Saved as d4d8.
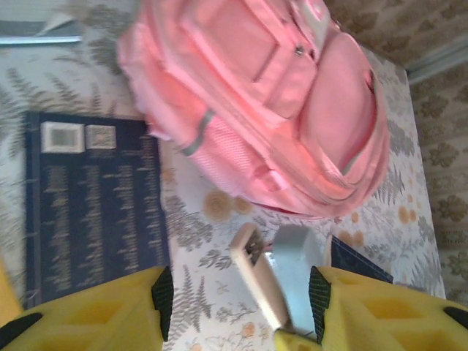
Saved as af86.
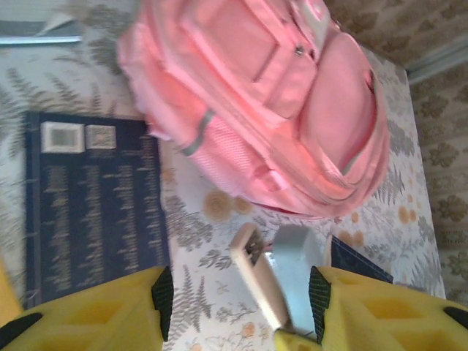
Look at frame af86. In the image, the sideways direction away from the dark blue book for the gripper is right.
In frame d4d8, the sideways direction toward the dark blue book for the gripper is left.
